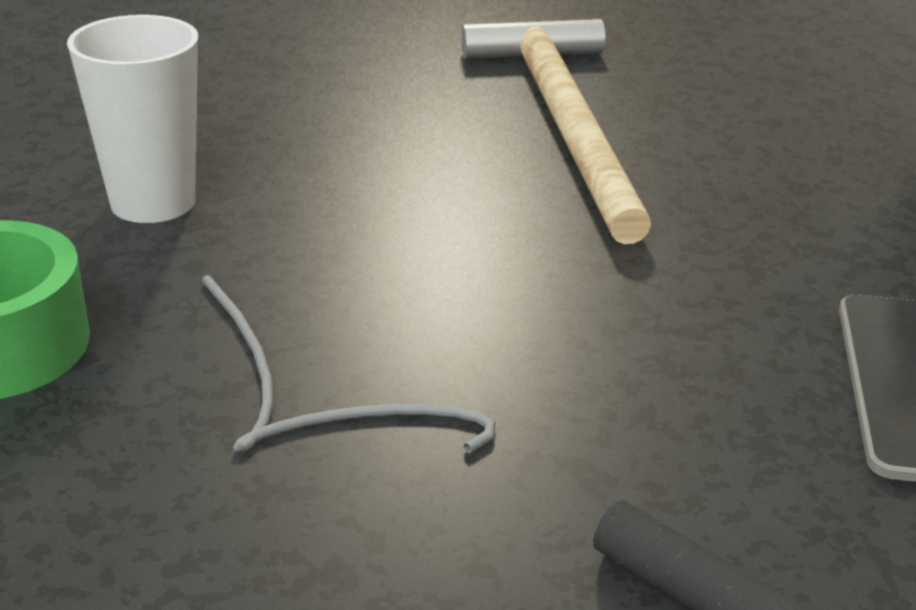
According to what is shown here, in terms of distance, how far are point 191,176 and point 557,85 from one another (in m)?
0.277

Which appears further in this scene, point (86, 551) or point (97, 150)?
point (97, 150)

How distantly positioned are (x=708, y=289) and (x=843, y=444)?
0.146 metres

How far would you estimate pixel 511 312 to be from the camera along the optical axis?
0.731 metres

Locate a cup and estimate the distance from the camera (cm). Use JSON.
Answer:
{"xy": [141, 111], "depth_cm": 75.6}

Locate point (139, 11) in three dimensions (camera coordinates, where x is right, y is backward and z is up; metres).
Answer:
(-0.267, -1.099, 0.246)

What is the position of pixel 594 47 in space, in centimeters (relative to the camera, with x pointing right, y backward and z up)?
(10.8, -103.0, 20.3)

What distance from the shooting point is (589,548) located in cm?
57.6

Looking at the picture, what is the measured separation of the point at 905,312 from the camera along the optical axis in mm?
725

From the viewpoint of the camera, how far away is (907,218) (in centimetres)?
83.0

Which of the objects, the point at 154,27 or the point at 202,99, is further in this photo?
the point at 202,99

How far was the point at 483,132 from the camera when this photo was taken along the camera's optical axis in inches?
36.27

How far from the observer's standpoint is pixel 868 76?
1.017 metres

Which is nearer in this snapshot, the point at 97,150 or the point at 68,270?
the point at 68,270

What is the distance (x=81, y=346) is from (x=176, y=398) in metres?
0.067

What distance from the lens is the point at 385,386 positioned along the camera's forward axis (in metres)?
0.671

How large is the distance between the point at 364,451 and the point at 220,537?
85 mm

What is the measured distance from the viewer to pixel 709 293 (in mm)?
752
